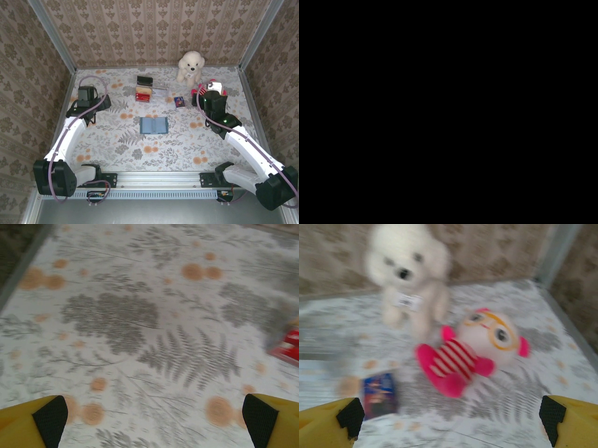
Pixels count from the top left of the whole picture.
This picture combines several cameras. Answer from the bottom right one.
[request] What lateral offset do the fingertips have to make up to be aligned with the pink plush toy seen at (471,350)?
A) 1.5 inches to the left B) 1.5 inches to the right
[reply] B
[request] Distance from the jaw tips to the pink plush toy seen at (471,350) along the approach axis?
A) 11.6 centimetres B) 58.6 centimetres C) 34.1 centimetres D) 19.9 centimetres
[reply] D
